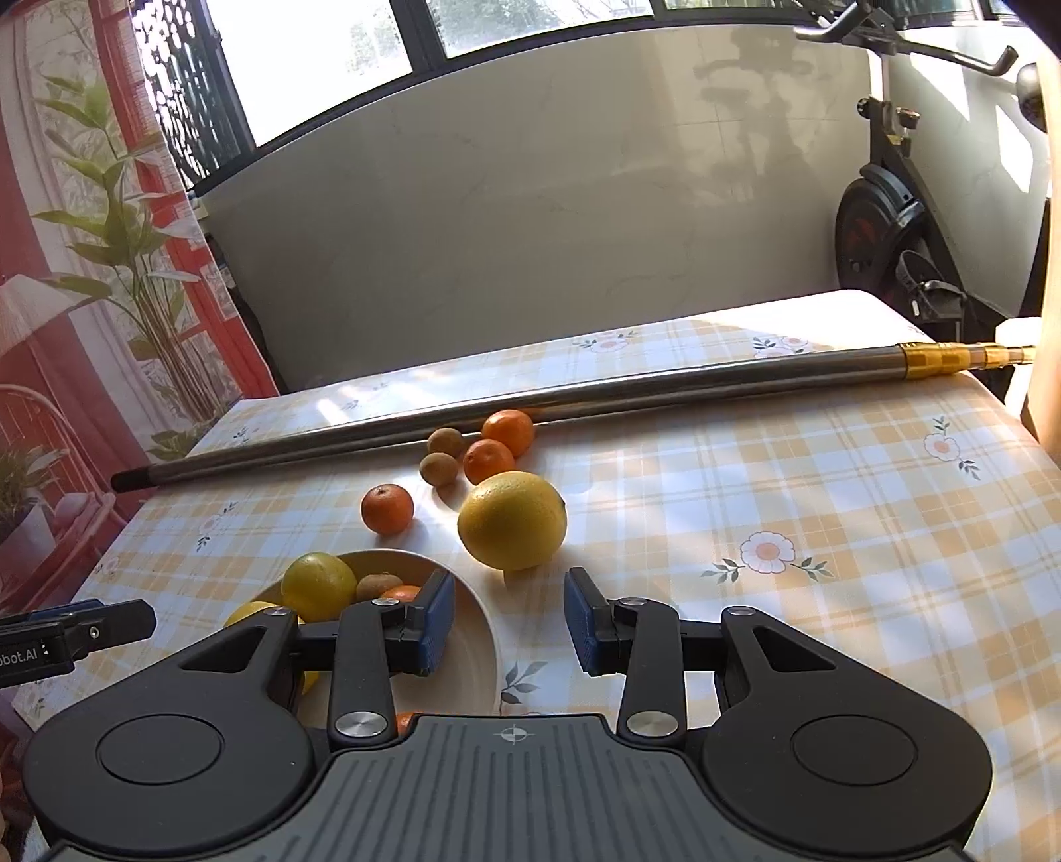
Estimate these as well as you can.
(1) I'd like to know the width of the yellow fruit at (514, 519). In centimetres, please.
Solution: Probably around 6.2 centimetres.
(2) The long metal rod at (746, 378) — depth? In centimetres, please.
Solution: 36.6 centimetres or so.
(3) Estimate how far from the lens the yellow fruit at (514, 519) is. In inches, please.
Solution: Somewhere near 11.0 inches.
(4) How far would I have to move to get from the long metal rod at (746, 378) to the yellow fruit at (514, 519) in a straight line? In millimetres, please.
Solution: Approximately 231 millimetres.
